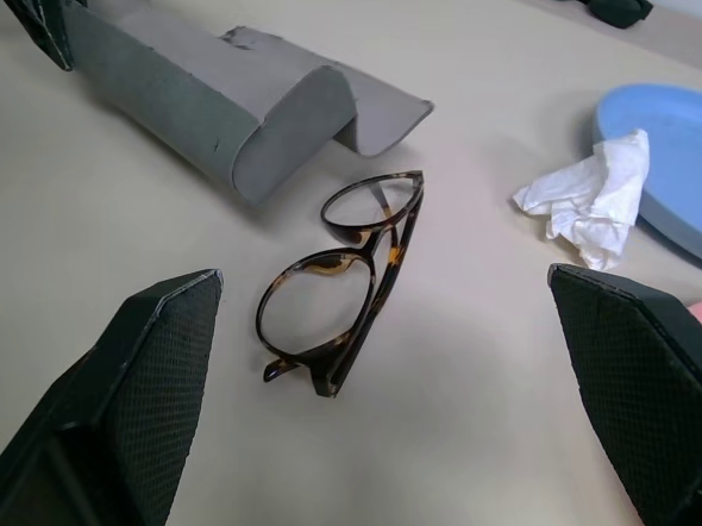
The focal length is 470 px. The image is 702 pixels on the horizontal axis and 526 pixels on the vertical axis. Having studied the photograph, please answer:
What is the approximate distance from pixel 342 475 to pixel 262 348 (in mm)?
55

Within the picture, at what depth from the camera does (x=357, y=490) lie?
155 mm

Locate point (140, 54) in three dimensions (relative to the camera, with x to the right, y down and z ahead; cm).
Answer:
(-8.7, -8.7, 19.1)

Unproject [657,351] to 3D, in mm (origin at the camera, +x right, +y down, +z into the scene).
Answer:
(43, 12, 67)

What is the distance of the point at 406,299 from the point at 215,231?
91mm

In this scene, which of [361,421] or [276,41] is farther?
[276,41]

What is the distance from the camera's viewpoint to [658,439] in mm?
67

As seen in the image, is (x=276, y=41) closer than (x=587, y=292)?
No

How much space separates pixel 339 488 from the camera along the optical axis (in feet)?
0.504

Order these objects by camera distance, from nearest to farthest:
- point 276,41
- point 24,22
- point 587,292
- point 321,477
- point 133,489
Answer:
1. point 133,489
2. point 587,292
3. point 321,477
4. point 24,22
5. point 276,41

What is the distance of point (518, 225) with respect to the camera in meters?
0.263

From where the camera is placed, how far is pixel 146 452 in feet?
0.213

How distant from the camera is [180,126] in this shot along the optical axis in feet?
0.618

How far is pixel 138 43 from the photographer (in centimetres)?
19.1

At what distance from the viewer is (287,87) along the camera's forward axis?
181 millimetres

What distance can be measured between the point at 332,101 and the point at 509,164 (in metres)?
0.155

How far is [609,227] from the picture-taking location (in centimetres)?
23.8

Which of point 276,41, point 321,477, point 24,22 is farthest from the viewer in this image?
point 276,41

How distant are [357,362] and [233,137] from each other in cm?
9.8

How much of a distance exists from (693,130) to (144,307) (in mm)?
445

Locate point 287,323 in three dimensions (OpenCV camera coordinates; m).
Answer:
(-0.026, 0.024, 0.191)

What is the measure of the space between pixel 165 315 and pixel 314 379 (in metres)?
0.100

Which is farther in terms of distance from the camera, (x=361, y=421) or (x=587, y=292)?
(x=361, y=421)
